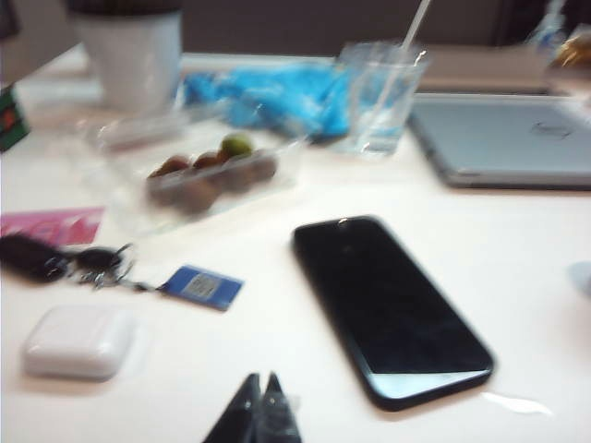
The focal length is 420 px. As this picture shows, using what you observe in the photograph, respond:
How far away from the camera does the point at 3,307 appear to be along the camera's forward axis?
0.914 ft

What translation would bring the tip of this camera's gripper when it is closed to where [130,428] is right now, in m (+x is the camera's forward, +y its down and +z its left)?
(0.120, 0.067, 0.079)

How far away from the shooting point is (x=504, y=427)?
0.222 m

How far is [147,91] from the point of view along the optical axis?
1.781 feet

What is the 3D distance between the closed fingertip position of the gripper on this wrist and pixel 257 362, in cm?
16.3

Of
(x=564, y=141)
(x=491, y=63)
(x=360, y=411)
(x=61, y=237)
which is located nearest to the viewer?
(x=360, y=411)

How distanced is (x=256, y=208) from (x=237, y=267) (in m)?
0.084

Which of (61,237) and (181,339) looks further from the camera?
(61,237)

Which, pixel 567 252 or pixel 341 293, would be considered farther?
pixel 567 252

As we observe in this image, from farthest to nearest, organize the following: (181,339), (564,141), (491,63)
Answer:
(491,63), (564,141), (181,339)

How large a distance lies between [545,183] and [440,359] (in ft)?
0.903

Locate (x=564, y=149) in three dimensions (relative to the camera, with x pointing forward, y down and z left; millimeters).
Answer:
(474, -82, -294)

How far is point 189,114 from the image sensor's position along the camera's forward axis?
20.73 inches

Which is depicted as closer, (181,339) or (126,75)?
(181,339)

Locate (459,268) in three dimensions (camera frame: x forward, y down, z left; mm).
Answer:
(328, 36, -122)

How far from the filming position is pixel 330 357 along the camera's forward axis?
25.5 cm

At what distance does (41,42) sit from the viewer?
2.045 metres

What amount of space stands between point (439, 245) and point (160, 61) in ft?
1.328

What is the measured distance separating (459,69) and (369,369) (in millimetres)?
663

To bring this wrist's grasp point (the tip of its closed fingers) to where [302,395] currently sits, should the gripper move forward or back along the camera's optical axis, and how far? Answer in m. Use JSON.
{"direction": "forward", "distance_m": 0.139}

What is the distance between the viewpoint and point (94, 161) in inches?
17.72

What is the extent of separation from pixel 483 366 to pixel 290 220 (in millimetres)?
195

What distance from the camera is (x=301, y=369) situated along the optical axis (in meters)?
0.247

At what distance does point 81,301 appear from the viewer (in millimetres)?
286

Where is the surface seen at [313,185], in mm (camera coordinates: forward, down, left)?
(427, -37, -10)

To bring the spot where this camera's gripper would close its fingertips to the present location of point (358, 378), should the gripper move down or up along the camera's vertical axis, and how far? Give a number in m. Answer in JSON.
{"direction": "down", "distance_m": 0.053}

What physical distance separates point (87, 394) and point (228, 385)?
7.6 centimetres
